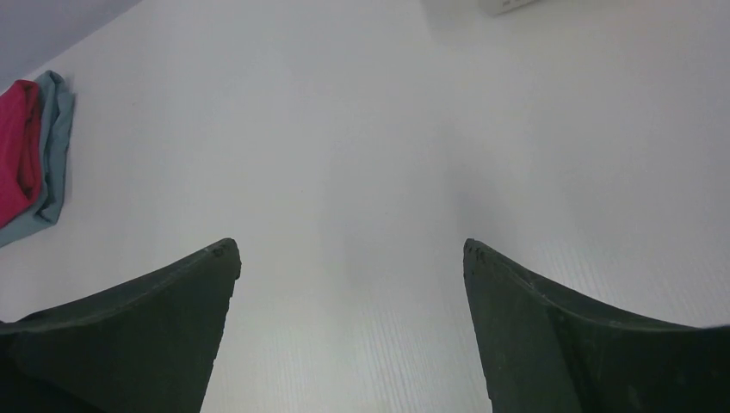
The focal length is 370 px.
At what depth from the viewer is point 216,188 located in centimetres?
40.7

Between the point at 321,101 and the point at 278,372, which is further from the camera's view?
the point at 321,101

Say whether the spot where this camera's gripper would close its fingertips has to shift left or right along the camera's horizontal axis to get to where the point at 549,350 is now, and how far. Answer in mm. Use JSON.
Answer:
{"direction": "right", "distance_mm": 45}

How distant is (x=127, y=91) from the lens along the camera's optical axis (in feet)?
1.687

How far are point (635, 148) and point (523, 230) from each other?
96 millimetres

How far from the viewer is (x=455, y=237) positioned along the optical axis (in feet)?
0.970

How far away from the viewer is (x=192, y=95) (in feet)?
1.500

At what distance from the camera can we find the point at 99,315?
0.242 ft

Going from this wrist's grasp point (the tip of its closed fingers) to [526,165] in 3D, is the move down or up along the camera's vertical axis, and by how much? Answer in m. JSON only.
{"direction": "up", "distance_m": 0.048}

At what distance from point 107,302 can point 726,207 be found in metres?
0.329

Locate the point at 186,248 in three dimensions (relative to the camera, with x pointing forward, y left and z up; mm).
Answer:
(406, 193, -48)

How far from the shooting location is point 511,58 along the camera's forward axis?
31.0 centimetres

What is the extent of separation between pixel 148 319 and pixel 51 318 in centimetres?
2.1

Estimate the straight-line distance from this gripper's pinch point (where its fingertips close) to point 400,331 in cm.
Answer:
17.4

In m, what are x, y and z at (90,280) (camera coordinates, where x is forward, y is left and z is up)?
(0.458, 0.339, -0.096)

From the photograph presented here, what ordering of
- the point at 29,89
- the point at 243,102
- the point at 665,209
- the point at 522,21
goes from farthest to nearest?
the point at 29,89 > the point at 243,102 > the point at 522,21 > the point at 665,209

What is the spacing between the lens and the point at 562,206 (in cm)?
27.1

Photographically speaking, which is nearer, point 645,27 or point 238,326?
point 645,27

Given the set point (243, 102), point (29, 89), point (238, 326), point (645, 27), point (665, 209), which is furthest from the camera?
point (29, 89)

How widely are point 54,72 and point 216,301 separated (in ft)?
2.140

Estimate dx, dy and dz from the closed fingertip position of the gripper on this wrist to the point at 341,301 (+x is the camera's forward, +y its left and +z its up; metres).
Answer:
(0.173, 0.011, -0.067)

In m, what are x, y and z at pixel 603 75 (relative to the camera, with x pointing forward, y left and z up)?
(0.279, -0.185, 0.099)

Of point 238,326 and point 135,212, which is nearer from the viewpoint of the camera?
point 238,326

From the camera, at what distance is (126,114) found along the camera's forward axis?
0.504 m

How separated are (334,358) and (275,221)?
0.141 m

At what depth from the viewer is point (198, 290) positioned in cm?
11.4

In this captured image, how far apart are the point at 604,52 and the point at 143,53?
0.560 m
